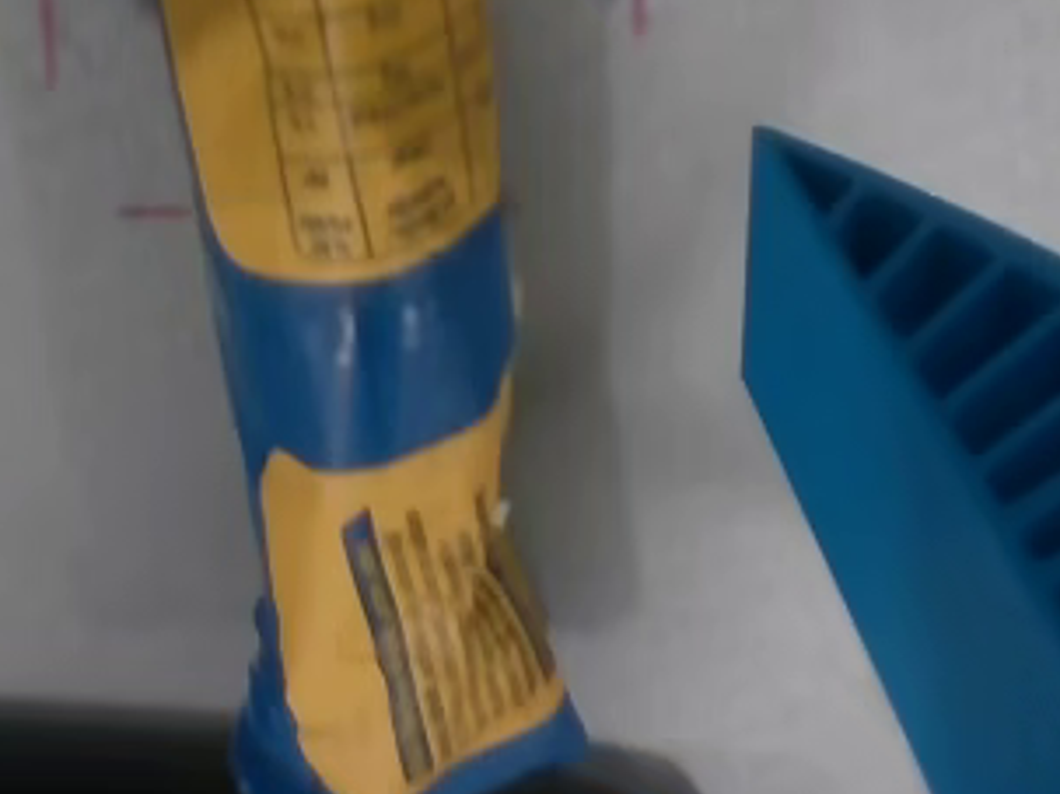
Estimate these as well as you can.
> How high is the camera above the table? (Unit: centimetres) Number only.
21.7
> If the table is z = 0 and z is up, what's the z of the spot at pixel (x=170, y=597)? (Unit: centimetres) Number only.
0.0
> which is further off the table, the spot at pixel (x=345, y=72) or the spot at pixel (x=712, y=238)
spot at pixel (x=345, y=72)
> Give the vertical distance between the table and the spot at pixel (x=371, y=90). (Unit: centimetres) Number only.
3.5
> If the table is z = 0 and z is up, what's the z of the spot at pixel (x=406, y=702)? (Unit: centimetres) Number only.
3.1
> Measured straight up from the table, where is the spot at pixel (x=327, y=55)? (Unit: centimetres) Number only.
3.5
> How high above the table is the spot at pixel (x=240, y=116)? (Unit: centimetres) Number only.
3.1
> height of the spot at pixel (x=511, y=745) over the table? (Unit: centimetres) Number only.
2.3
